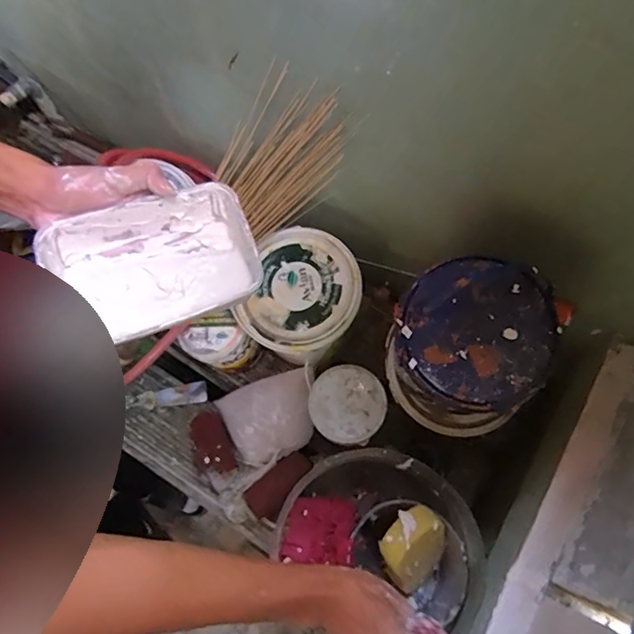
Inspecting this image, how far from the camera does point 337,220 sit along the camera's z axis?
29.34 inches

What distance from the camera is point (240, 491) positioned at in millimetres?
745

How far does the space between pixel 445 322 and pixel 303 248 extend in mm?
286

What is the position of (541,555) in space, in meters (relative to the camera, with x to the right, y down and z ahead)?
(0.239, 0.253, 0.514)

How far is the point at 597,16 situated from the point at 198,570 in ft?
1.745

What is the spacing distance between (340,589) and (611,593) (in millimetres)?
226

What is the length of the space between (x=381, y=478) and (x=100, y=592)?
0.487 m

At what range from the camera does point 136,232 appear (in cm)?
44.1

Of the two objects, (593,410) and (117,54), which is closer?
(593,410)

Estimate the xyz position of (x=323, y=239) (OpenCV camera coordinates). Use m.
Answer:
(0.009, -0.112, 0.702)

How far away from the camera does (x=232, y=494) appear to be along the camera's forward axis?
0.751 meters

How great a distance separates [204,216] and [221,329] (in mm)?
287

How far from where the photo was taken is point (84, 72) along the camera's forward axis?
2.693 ft

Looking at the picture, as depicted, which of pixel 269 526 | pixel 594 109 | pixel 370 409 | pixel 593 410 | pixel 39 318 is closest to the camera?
pixel 594 109

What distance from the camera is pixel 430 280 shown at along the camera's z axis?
0.482 metres

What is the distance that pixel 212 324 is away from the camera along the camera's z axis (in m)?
0.721

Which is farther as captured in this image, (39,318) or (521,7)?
(39,318)

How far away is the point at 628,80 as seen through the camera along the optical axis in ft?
1.307

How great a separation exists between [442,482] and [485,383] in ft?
0.622

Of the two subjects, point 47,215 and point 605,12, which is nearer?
point 605,12

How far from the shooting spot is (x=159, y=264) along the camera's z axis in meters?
0.435

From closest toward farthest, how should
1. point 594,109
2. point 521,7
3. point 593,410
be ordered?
point 521,7
point 594,109
point 593,410

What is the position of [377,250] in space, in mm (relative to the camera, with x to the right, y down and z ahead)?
(93, -103, 749)
